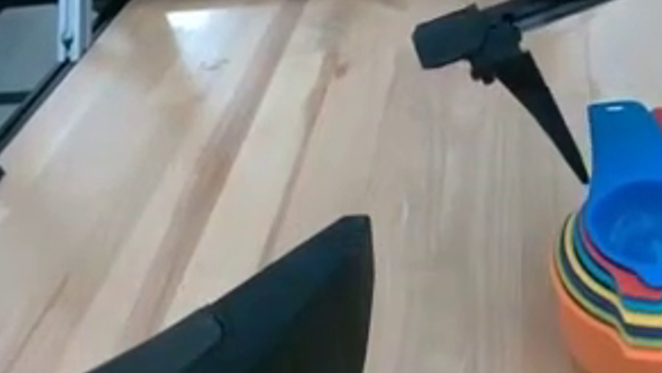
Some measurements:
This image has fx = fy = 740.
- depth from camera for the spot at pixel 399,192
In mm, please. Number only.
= 437
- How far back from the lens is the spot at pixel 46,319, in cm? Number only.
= 42.9
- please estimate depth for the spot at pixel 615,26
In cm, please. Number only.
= 51.6
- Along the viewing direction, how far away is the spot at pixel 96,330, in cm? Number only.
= 41.3
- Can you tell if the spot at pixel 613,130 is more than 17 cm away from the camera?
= Yes
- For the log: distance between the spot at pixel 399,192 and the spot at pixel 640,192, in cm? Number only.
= 17.2
